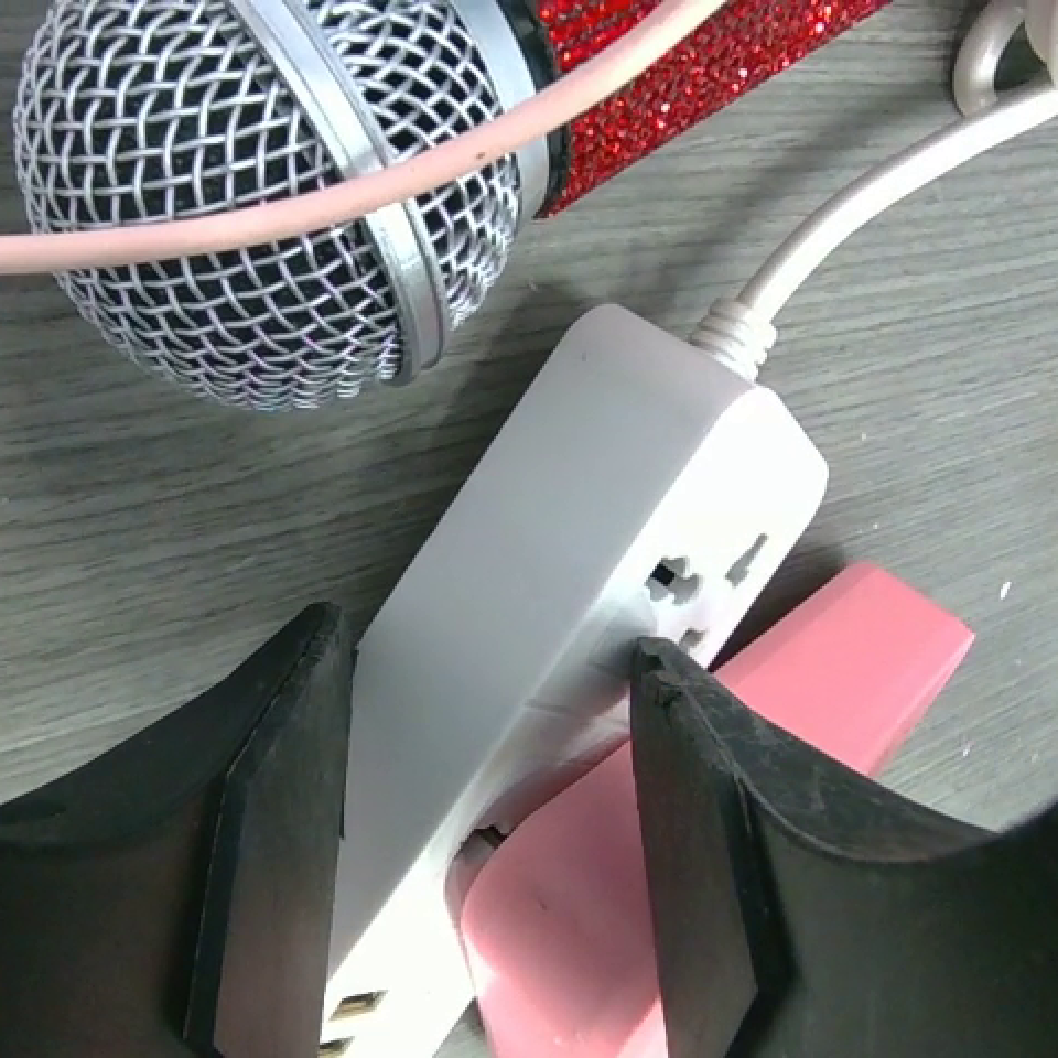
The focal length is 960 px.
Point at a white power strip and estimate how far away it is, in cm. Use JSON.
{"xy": [631, 512], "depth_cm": 13.5}
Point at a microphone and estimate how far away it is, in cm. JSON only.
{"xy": [203, 104], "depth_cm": 8.2}
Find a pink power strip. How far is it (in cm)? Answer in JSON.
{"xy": [845, 671], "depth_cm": 18.7}
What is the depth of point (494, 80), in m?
0.09
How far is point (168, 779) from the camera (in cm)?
8.3
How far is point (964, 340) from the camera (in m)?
0.22
